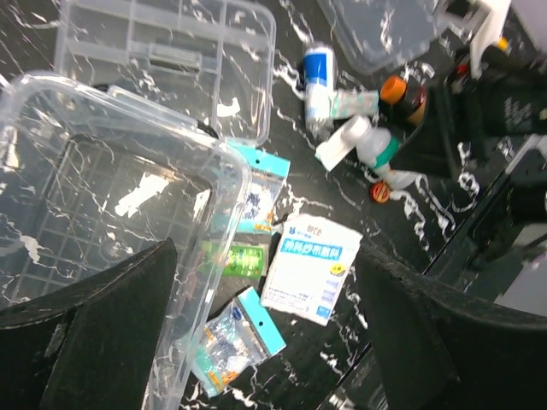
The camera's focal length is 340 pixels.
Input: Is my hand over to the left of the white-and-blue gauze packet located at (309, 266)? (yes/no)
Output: Yes.
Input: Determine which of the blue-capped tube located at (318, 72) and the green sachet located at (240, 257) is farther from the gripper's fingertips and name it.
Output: The blue-capped tube.
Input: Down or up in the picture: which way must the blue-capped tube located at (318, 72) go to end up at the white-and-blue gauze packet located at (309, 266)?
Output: Down.
